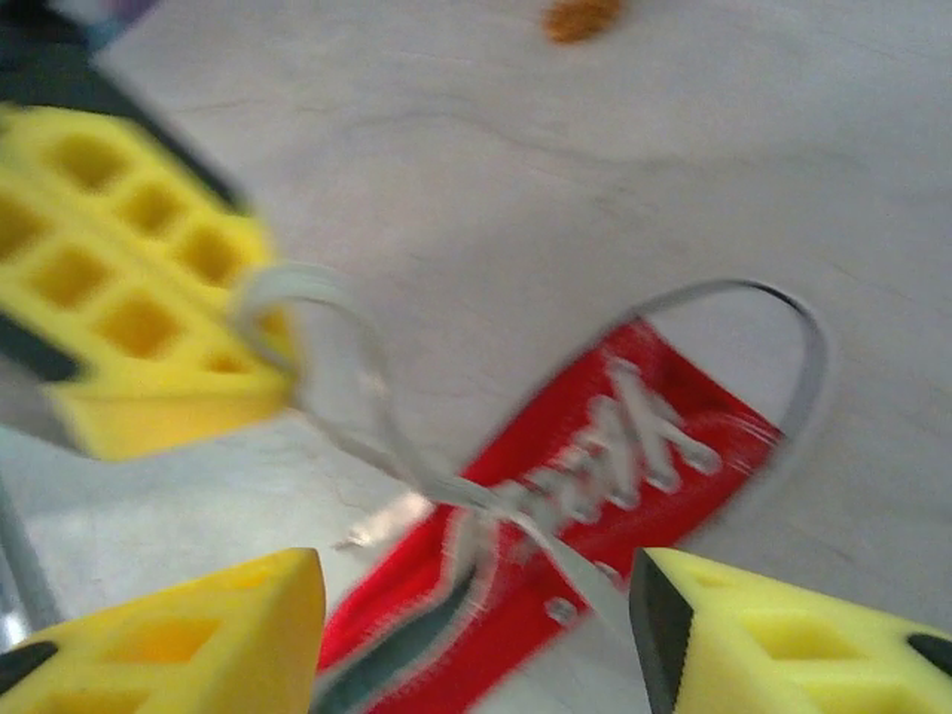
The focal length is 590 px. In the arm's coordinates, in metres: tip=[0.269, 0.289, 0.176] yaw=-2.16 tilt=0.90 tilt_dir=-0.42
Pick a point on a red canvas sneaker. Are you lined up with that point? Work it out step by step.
Red canvas sneaker: pixel (692, 400)
Going straight down, the gripper lands at: (556, 602)
Gap right in the image ≈ 0.055 m
Gap up in the image ≈ 0.068 m
Image right, in the arm's axes = (cos(yaw), sin(yaw)) = (cos(-2.16), sin(-2.16)) = (-0.556, -0.831)
Image up, in the arm's axes = (-sin(yaw), cos(yaw)) = (0.831, -0.556)
Move = gap right × image right + gap up × image up = 0.055 × (-0.556, -0.831) + 0.068 × (0.831, -0.556) = (0.026, -0.084) m
Target = tip + move = (0.269, 0.289) + (0.026, -0.084) = (0.295, 0.205) m
Distance to move = √(0.026² + (-0.084)²) = 0.088 m
Lined up (within 0.02 m)? 0.088 ≥ 0.02, so no
